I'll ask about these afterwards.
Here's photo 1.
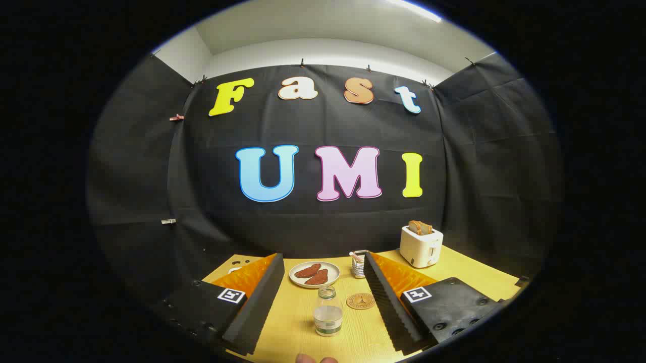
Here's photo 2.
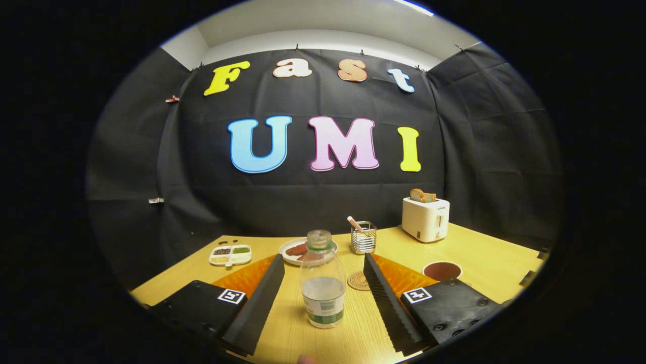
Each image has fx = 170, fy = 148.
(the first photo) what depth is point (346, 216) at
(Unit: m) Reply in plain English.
The depth is 0.799 m.

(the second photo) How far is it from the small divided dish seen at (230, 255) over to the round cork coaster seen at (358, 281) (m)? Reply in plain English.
Looks like 0.412 m.

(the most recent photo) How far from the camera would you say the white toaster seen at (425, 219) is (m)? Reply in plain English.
That's 0.506 m.

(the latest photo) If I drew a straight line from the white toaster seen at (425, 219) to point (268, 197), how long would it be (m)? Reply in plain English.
Around 0.639 m, point to point.

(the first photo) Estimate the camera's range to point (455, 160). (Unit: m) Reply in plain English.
I'd estimate 0.938 m.

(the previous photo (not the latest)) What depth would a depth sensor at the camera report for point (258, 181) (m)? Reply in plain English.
That's 0.731 m.

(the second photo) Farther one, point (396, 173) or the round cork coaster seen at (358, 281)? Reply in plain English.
The more distant is point (396, 173).

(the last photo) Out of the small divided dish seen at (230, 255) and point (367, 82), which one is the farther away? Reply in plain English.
Point (367, 82) is more distant.

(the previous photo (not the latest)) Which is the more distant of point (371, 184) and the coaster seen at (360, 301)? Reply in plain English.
Point (371, 184) is further away.

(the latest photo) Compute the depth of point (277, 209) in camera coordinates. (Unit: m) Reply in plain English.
Roughly 0.702 m.

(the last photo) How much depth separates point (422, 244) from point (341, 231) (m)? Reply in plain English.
About 0.261 m.

